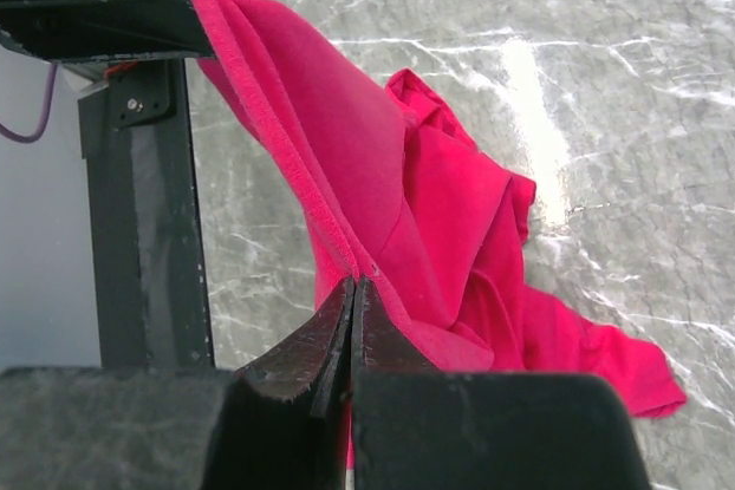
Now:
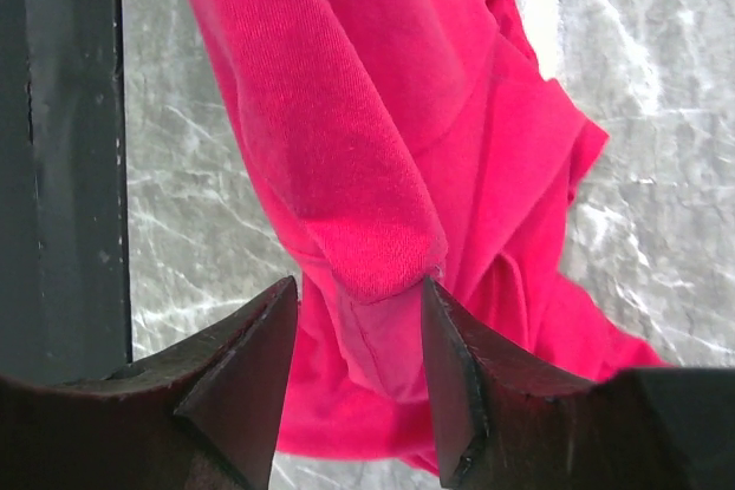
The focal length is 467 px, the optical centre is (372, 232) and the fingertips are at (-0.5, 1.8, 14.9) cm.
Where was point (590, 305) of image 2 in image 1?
[562, 307]
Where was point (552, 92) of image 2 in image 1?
[480, 160]
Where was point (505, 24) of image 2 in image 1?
[449, 128]
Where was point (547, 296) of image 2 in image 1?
[523, 304]
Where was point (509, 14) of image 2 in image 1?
[451, 122]
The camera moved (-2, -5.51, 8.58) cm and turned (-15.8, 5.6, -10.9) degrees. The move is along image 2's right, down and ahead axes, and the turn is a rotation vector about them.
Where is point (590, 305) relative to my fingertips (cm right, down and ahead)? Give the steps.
In image 1: (562, 307)
Lens distortion: small
Corrected for the turn = (562, 307) rotated by (15.8, -5.6, 10.9) degrees = (504, 206)
Parallax in y = 206 − 305 = -99 px
Pixels from centre = 206 − 232 = -26 px
Depth = (focal length × move down − pixels from centre × move ahead) ÷ parallax = (467 × (-5.51) − (-26) × 8.58) ÷ (-99) = (-2573.17 − (-223.08)) ÷ (-99) = -2350.09 ÷ (-99) = 23.7 cm
Right of the camera = (x − centre x) × depth ÷ focal length = (590 − 372) × 23.7 ÷ 467 = 11.1 cm
Down from the camera = (y − centre y) × depth ÷ focal length = (305 − 232) × 23.7 ÷ 467 = 3.7 cm
From the fingertips = (right, down, depth) − fingertips = (11.1, 3.7, 23.7) − (-0.5, 1.8, 14.9) = (11.6, 1.9, 8.8) cm
If I closed now, would that point be between the fingertips? no
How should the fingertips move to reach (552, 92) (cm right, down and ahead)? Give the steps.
In image 1: (480, 160)
Lens distortion: small
Corrected for the turn = (480, 160) rotated by (15.8, -5.6, 10.9) degrees = (464, 42)
Parallax in x = 464 − 552 = -88 px
Pixels from centre = 464 − 372 = 92 px
Depth = (focal length × move right − pixels from centre × move ahead) ÷ parallax = (467 × (-2) − 92 × 8.58) ÷ (-88) = (-934 − 789.36) ÷ (-88) = -1723.36 ÷ (-88) = 19.6 cm
Right of the camera = (x − centre x) × depth ÷ focal length = (552 − 372) × 19.6 ÷ 467 = 7.6 cm
Down from the camera = (y − centre y) × depth ÷ focal length = (92 − 232) × 19.6 ÷ 467 = -5.9 cm
From the fingertips = (right, down, depth) − fingertips = (7.6, -5.9, 19.6) − (-0.5, 1.8, 14.9) = (8.1, -7.7, 4.7) cm
If I closed now, would that point be between the fingertips? no
